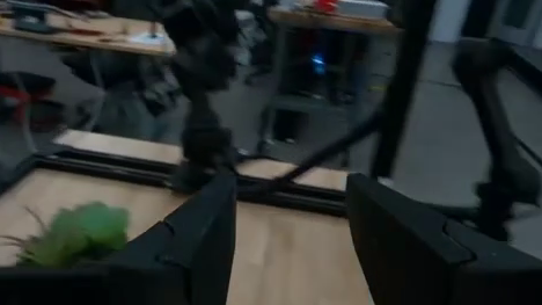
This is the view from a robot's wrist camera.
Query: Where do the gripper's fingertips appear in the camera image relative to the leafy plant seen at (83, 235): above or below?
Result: Above
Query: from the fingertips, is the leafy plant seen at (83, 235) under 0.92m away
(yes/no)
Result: Yes
